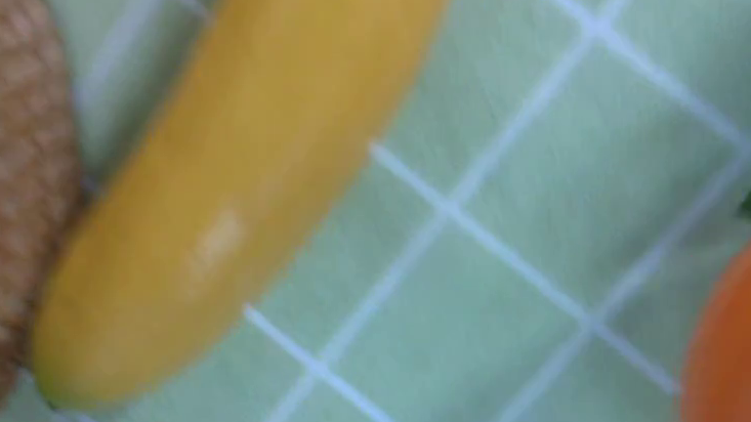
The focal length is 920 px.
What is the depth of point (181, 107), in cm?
16.2
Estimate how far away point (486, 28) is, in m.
0.183
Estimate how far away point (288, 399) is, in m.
0.201
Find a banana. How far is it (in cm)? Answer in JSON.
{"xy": [249, 154], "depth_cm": 16.1}
